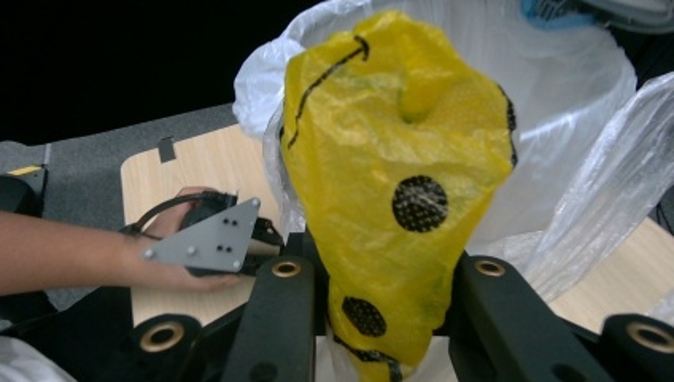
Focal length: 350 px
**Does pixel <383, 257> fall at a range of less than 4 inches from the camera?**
Yep

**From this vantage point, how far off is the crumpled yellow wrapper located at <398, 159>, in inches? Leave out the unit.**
2.4

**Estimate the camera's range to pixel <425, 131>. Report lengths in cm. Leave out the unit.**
6.4

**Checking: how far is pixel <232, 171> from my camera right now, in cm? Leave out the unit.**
48.6

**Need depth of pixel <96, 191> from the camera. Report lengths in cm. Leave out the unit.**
127.9

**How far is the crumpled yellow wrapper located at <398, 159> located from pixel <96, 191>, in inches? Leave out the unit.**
59.8

